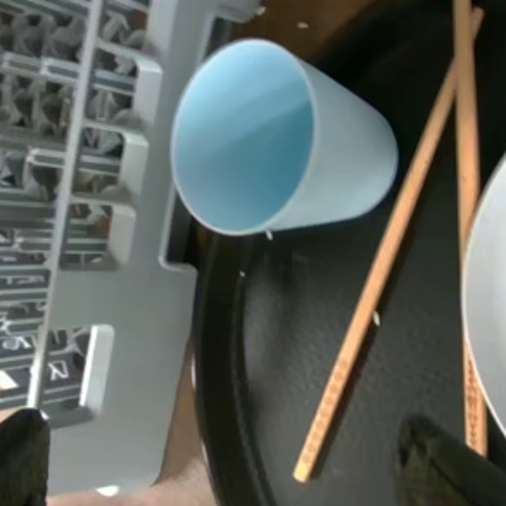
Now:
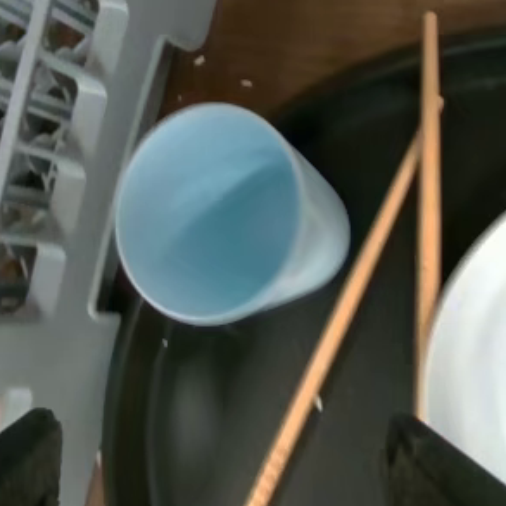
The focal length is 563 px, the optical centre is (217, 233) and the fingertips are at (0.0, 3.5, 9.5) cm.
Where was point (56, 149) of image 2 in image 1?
[126, 123]
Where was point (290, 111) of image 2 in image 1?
[333, 45]
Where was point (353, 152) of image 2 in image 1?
[400, 81]
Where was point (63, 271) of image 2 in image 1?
[134, 227]
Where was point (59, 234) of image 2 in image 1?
[129, 194]
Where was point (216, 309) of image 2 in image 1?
[257, 221]
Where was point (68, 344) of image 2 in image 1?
[145, 288]
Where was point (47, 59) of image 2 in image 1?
[106, 47]
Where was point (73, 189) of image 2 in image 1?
[138, 155]
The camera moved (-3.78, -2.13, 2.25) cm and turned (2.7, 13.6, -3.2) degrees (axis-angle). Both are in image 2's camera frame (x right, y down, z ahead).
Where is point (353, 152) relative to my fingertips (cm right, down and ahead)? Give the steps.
In image 1: (400, 81)
Lens distortion: small
Without the rotation = (400, 81) rotated by (-2.7, -13.6, 3.2) degrees = (266, 122)
Disparity in x = 266 - 353 = -87 px
Pixels from centre = 266 - 217 = 49 px
Depth = (focal length * move right - pixels from centre * move ahead) / disparity = (563 * (-3.78) - 49 * 2.25) / (-87) = (-2128.14 - 110.25) / (-87) = -2238.39 / (-87) = 25.7 cm
Right of the camera = (x - centre x) * depth / focal length = (353 - 217) * 25.7 / 563 = 6.2 cm
Down from the camera = (y - centre y) * depth / focal length = (152 - 233) * 25.7 / 563 = -3.7 cm
Offset = (right, down, depth) - fingertips = (6.2, -3.7, 25.7) - (0.0, 3.5, 9.5) = (6.2, -7.2, 16.2) cm
Between the fingers? no
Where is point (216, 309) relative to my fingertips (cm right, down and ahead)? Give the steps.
In image 1: (257, 221)
Lens distortion: small
Without the rotation = (257, 221) rotated by (-2.7, -13.6, 3.2) degrees = (122, 246)
Disparity in x = 122 - 216 = -94 px
Pixels from centre = 122 - 217 = -95 px
Depth = (focal length * move right - pixels from centre * move ahead) / disparity = (563 * (-3.78) - (-95) * 2.25) / (-94) = (-2128.14 - (-213.75)) / (-94) = -1914.39 / (-94) = 20.4 cm
Right of the camera = (x - centre x) * depth / focal length = (216 - 217) * 20.4 / 563 = 0.0 cm
Down from the camera = (y - centre y) * depth / focal length = (309 - 233) * 20.4 / 563 = 2.8 cm
Offset = (right, down, depth) - fingertips = (0.0, 2.8, 20.4) - (0.0, 3.5, 9.5) = (0.0, -0.7, 10.9) cm
Between the fingers? no
